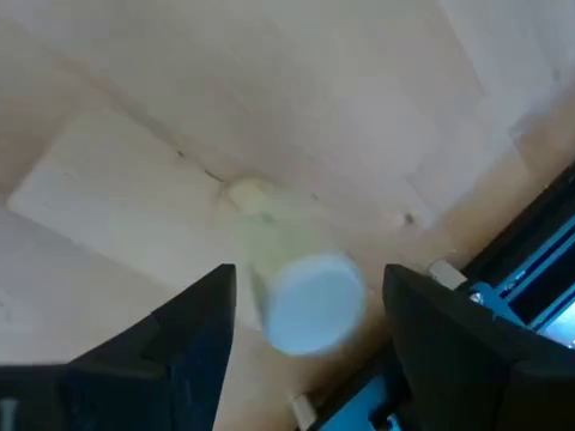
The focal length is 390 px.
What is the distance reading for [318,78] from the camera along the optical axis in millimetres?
136

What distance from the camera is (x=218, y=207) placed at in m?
0.15

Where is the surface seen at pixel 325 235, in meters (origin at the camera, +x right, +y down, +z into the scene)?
(0.016, 0.009, 0.171)

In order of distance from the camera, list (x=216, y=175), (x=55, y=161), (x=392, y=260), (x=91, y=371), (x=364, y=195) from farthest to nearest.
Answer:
1. (x=392, y=260)
2. (x=364, y=195)
3. (x=216, y=175)
4. (x=55, y=161)
5. (x=91, y=371)

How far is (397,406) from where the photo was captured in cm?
20.3

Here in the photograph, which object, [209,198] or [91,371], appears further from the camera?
[209,198]

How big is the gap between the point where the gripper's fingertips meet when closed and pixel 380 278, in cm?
9.6

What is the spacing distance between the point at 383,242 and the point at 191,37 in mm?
122

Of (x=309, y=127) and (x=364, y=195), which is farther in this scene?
(x=364, y=195)

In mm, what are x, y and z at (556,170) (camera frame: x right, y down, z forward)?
(142, -24, 205)

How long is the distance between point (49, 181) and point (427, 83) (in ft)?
0.46

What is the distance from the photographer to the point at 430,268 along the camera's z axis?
20.4 centimetres

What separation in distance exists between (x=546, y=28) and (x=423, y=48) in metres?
0.06

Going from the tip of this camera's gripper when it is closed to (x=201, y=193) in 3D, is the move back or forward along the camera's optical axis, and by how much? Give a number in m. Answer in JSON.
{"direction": "forward", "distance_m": 0.032}

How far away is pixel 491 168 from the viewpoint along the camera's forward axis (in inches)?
7.35

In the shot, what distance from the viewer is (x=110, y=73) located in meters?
0.11

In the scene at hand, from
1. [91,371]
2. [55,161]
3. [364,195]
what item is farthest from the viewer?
[364,195]

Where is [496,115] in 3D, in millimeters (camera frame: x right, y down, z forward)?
(93, -44, 172)

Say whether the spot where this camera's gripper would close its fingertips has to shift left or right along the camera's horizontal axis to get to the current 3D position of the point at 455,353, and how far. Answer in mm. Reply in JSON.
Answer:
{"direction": "right", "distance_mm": 25}

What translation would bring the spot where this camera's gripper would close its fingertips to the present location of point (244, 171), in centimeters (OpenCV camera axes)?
(-2.4, -3.4, 3.4)

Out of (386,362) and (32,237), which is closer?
(32,237)

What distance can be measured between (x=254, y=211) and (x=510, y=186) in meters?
0.14

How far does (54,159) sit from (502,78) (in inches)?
6.85

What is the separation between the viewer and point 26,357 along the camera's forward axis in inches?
5.85

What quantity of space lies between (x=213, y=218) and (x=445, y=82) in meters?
0.11

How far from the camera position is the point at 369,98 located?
14.7 cm

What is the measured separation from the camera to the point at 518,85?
16.8 cm
